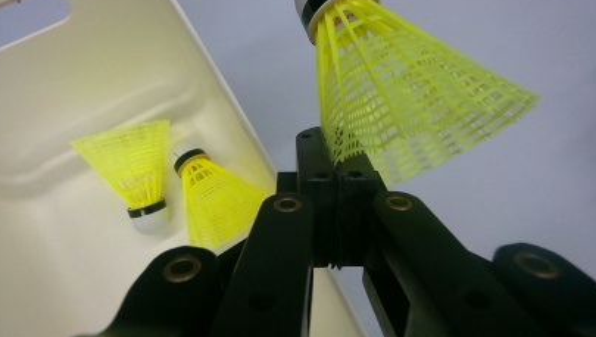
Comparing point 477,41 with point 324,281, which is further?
point 477,41

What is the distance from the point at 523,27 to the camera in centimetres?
31.0

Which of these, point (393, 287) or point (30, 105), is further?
point (30, 105)

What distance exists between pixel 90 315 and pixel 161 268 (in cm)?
23.7

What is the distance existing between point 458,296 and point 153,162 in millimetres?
231

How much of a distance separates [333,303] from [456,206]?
0.136 metres

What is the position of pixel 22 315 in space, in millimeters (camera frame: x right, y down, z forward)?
(-203, 109, 237)

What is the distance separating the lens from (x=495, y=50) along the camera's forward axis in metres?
0.303

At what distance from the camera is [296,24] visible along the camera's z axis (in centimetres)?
29.2

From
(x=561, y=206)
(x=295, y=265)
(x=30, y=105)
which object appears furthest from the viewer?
(x=561, y=206)

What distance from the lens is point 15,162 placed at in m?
0.250

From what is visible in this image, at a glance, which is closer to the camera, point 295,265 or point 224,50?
point 295,265

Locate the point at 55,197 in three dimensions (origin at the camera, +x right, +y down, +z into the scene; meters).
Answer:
(-0.189, 0.023, 0.249)

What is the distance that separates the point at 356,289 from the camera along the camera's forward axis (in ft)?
0.854

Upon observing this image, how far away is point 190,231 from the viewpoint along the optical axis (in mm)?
223

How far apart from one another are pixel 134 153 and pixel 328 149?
185 mm

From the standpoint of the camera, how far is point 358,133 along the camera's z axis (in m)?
0.096

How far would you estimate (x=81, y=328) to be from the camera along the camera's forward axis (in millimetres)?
237

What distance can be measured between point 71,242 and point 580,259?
0.426 meters

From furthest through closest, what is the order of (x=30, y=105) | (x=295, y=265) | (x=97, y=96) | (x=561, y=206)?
(x=561, y=206) → (x=97, y=96) → (x=30, y=105) → (x=295, y=265)

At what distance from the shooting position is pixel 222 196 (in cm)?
22.4

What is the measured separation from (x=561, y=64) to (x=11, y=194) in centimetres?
49.9

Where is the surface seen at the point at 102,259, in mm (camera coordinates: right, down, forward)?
(-150, 70, 245)
